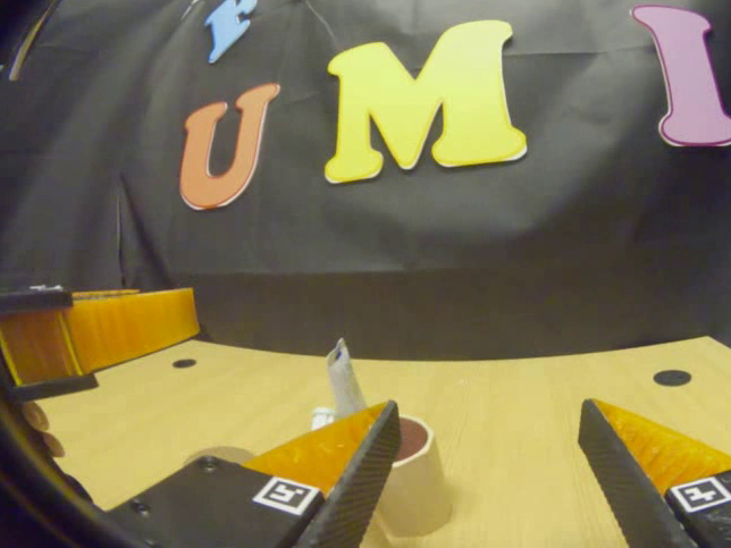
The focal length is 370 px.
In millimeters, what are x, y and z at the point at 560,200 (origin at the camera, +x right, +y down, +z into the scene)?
(276, -122, 458)

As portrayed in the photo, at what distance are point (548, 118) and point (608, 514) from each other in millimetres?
576

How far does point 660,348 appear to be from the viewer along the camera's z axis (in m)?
0.41

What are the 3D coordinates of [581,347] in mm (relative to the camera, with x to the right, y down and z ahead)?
(326, 139, 481)

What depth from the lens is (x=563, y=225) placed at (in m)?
0.46

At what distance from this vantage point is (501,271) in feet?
1.69

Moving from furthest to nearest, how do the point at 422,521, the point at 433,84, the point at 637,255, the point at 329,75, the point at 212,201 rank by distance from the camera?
the point at 212,201
the point at 329,75
the point at 433,84
the point at 637,255
the point at 422,521

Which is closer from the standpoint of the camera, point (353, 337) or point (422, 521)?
point (422, 521)

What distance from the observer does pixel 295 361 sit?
657mm

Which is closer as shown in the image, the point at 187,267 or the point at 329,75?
the point at 329,75

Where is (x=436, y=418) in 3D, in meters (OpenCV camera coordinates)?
(0.071, 0.193, 0.393)

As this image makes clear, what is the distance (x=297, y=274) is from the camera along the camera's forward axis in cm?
65.7

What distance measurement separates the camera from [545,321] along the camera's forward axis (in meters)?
0.50

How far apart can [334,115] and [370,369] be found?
518 millimetres

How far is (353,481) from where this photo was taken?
0.10m

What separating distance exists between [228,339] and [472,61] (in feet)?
2.58

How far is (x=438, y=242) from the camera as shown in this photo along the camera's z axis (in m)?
0.55

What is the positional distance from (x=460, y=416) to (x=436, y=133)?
0.48m

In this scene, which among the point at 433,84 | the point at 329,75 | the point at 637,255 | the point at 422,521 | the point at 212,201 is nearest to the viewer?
the point at 422,521

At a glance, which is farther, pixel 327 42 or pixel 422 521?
pixel 327 42

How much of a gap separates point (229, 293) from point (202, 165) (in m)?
0.34

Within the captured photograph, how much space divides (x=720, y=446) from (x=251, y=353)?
76.7cm

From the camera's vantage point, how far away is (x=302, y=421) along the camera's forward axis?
0.43 meters
